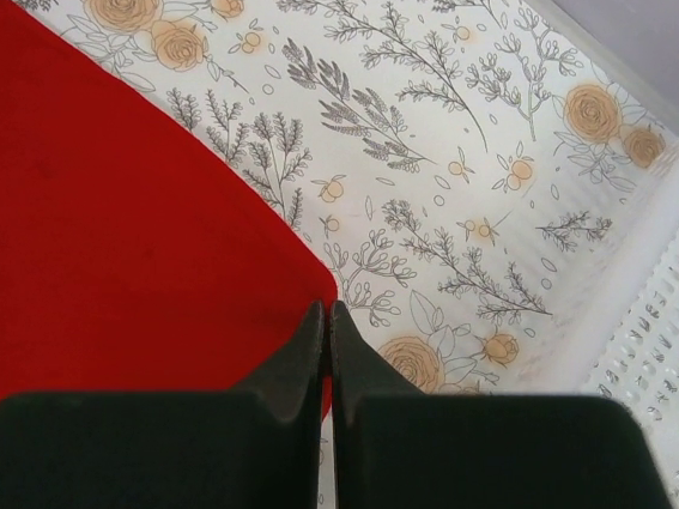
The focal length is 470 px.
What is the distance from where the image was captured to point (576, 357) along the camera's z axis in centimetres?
15.7

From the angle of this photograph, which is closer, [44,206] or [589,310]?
[589,310]

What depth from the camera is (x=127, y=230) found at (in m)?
0.23

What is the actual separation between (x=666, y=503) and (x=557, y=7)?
1.156ft

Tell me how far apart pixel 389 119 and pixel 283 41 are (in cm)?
7.7

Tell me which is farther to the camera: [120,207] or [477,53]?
[477,53]

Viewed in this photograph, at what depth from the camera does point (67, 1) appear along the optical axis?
256mm

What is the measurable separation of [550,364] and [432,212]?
0.420 feet

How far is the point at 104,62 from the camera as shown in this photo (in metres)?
0.25

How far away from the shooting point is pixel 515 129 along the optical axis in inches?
11.32

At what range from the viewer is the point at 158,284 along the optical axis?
0.23m

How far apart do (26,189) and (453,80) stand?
0.801 ft

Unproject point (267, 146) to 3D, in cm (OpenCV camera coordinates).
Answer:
(-4.0, -6.0, 26.1)

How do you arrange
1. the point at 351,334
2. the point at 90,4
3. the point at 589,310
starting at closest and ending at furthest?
1. the point at 351,334
2. the point at 589,310
3. the point at 90,4

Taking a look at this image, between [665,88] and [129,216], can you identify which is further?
[665,88]

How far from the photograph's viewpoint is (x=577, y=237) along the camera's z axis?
28.2 centimetres

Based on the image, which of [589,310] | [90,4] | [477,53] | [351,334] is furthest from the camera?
[477,53]

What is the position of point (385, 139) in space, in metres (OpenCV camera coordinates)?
(0.026, -0.067, 0.273)

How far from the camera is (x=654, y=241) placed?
16.9 centimetres

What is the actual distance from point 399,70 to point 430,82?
0.066 ft

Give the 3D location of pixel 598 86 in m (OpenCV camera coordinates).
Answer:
(0.166, -0.108, 0.302)

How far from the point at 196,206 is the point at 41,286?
0.08m

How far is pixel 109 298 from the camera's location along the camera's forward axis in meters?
0.22
